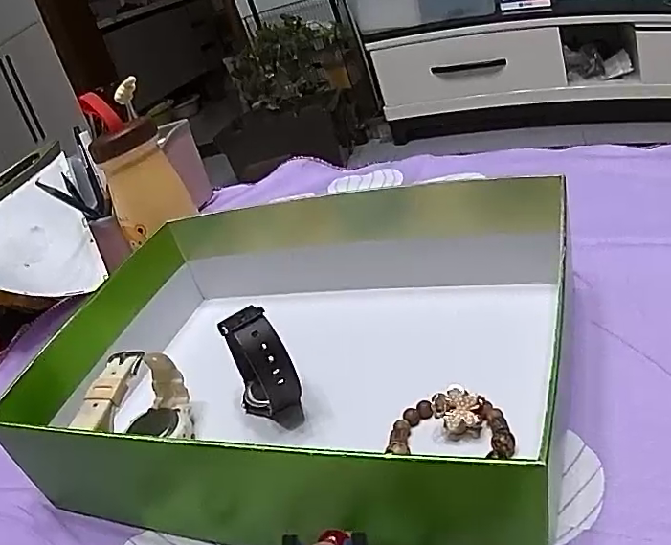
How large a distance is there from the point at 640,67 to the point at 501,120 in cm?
50.3

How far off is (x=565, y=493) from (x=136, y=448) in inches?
7.06

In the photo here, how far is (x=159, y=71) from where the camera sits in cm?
334.6

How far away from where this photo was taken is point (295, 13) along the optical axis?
210.3 cm

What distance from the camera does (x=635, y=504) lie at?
20.6 centimetres

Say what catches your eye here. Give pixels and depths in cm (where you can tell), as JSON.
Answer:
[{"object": "brown bead bracelet", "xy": [452, 422]}, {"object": "cream watch", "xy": [145, 408]}, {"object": "black watch", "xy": [265, 370], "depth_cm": 27.7}, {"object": "TV cabinet", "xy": [643, 58], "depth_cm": 157.1}]

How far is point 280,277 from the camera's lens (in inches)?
16.35

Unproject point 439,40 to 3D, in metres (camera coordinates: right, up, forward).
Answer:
(0.320, 0.741, 1.738)

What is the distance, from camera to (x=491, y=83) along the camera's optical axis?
69.84 inches

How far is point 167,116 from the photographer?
10.940ft

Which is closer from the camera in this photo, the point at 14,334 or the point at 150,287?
the point at 150,287

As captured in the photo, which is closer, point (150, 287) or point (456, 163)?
point (150, 287)

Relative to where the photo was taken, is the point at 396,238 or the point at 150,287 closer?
the point at 396,238

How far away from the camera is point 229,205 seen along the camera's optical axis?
2.023 feet

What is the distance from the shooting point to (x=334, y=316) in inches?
15.02

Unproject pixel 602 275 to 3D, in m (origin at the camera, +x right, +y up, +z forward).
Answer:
(0.167, 0.004, 0.345)

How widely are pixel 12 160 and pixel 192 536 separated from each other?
3178mm

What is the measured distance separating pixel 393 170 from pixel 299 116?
1.347 metres
